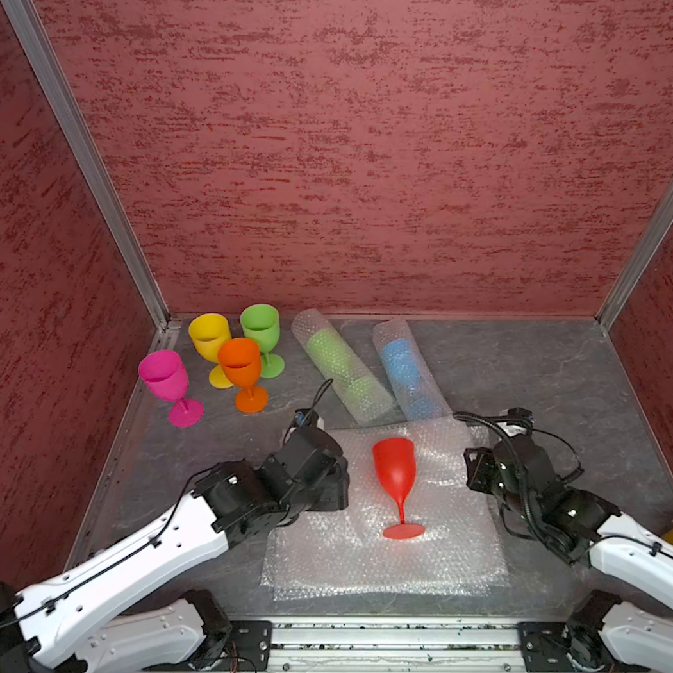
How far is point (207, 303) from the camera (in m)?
1.239
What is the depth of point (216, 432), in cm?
101.2
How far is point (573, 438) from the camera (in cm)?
101.8
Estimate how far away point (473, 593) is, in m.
0.809
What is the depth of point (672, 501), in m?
0.931
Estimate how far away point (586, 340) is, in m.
1.196
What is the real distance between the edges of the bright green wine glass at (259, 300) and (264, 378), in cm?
20.2
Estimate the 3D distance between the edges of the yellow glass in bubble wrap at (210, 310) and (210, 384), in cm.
19.6
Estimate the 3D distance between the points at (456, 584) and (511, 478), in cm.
29.8
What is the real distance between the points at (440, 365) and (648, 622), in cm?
65.6
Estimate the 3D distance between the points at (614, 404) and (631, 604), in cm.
52.7
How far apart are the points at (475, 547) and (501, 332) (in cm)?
57.7
